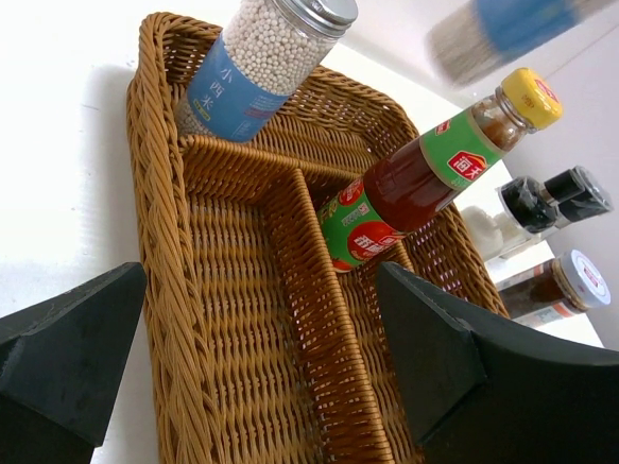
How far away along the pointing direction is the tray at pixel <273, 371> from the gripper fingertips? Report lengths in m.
Approx. 0.013 m
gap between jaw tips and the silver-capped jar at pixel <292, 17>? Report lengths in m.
Approx. 0.145 m
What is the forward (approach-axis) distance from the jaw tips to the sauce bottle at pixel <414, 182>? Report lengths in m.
Approx. 0.095 m
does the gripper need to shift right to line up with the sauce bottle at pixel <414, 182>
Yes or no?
Yes
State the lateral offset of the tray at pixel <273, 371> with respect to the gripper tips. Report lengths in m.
0.006 m to the right
